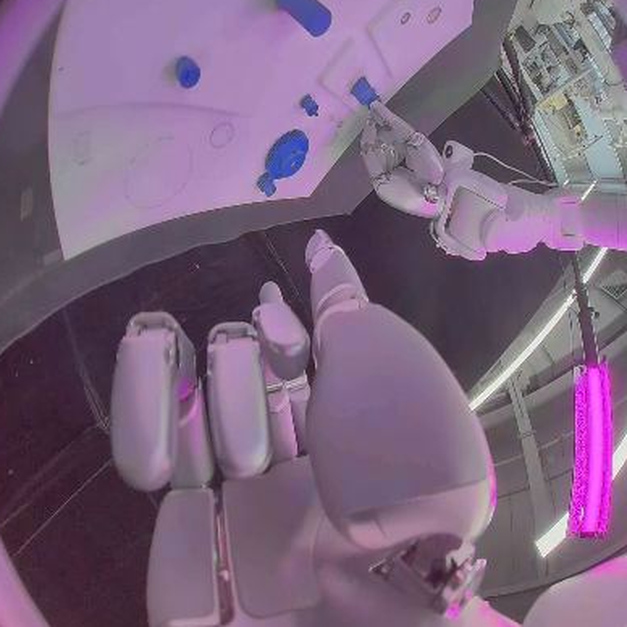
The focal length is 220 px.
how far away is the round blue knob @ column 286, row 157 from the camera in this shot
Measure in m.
0.240 m
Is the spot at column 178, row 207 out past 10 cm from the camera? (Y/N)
Y
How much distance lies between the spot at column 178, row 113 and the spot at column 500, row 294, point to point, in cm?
114.8 cm
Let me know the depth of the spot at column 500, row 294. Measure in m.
0.762 m
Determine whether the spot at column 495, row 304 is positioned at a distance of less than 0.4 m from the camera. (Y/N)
N
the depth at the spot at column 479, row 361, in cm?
90.1 cm
